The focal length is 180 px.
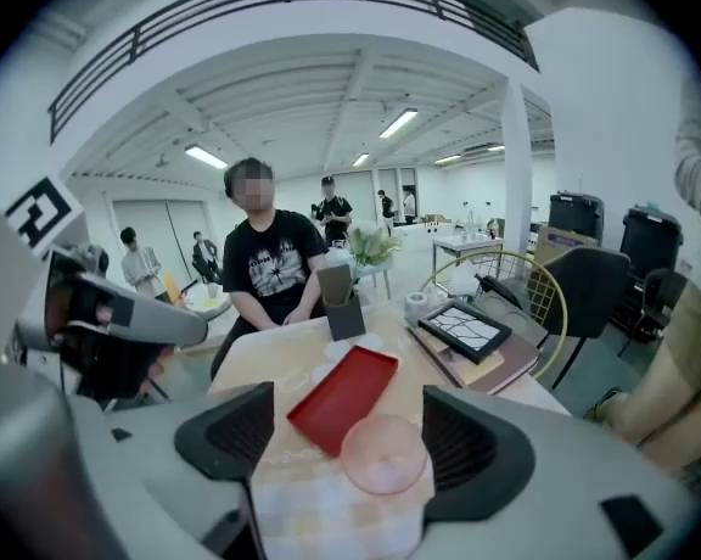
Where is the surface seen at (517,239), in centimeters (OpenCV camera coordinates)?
(190.3, -49.6, 165.3)

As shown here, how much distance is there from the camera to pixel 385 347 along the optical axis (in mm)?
368

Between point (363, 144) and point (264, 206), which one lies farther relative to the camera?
point (363, 144)

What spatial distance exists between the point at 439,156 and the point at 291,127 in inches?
171.07

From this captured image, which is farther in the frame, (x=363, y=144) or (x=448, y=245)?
(x=363, y=144)

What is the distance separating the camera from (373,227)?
0.403m

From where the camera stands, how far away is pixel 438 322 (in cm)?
34.8

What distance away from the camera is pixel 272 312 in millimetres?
751

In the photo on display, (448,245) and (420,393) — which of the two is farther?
(448,245)

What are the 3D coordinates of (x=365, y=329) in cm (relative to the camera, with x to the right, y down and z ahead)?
(3.8, 12.2, 44.2)

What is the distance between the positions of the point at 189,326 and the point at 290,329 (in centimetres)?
39.8

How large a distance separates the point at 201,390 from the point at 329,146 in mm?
4624

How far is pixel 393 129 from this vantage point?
8.726 feet

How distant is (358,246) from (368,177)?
561.4 cm

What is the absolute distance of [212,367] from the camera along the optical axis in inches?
21.42

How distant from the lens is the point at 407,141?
3.660 meters

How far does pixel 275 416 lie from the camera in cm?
24.7
